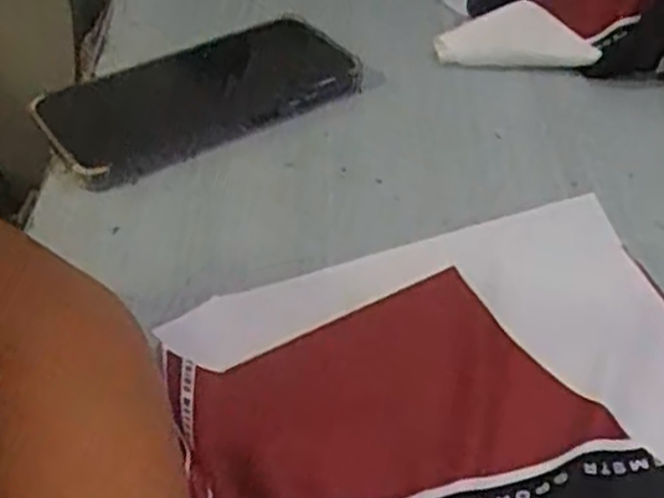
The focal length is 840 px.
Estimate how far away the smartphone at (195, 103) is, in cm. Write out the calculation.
Edge pixels: (54, 150), (349, 51)
Real span across the view ≈ 17.7 cm
Span in the image = sqrt((349 - 54)^2 + (150 - 51)^2) = 311 px
Distance from the camera = focal length * real span / span in the image = 840 * 17.7 / 311 = 47.8 cm
